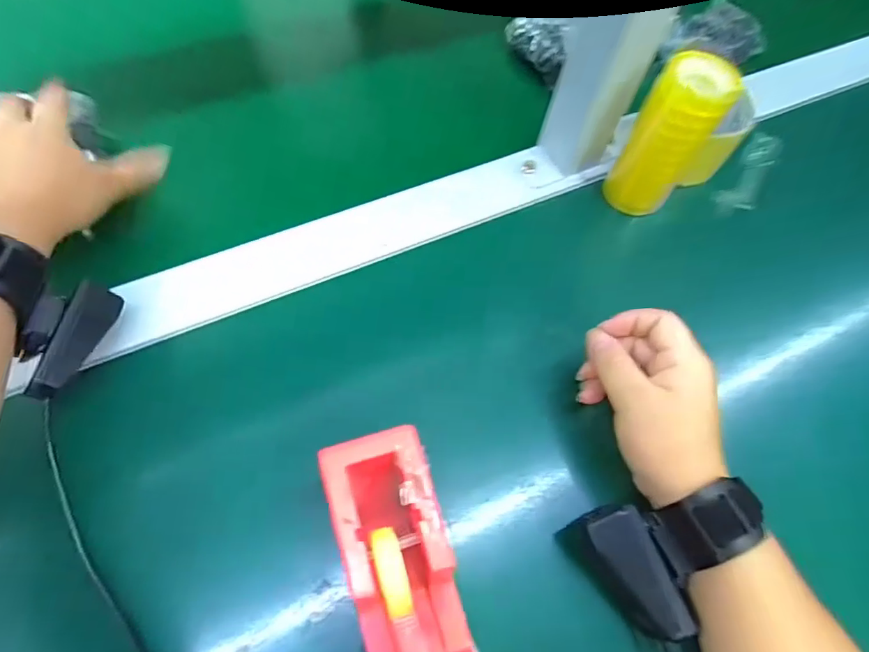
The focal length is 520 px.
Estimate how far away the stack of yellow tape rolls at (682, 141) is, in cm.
38.3
